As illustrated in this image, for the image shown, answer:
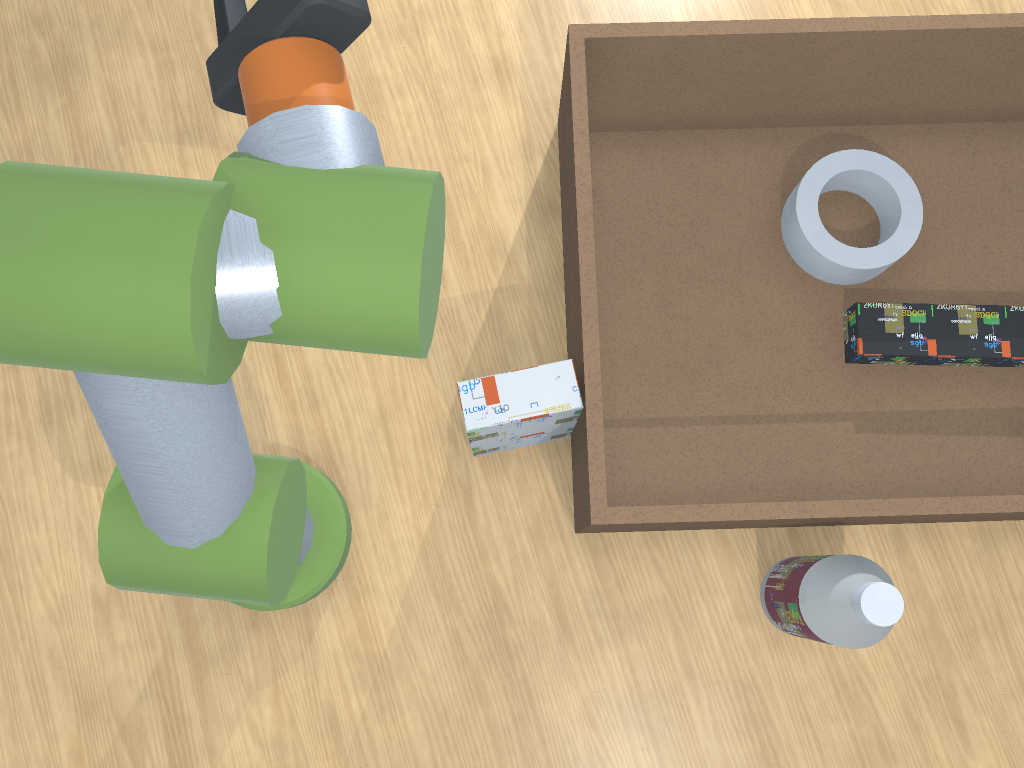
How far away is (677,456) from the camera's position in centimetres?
85.2

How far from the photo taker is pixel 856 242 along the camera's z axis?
2.927ft

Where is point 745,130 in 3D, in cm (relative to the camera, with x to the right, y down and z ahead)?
(22.9, -24.9, 91.4)

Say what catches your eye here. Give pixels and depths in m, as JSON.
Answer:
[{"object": "box", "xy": [520, 407], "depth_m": 0.696}, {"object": "bottle", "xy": [831, 599], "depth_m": 0.681}]

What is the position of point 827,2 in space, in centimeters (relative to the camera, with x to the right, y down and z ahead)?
(32.0, -38.7, 94.5)

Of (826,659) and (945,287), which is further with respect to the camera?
(945,287)

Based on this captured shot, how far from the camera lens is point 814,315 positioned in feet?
2.881

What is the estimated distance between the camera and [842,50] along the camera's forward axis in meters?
0.780

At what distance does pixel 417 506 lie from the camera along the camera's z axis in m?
0.845

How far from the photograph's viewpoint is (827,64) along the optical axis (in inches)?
31.54

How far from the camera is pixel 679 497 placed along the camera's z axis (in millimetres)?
844

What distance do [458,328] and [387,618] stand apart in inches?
10.71

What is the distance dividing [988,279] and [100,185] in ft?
2.581

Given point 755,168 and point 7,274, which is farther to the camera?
point 755,168

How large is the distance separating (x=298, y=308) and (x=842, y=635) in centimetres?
46.8

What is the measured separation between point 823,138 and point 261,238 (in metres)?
0.648

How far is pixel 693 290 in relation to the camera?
0.882m

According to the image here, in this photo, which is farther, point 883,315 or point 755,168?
point 755,168
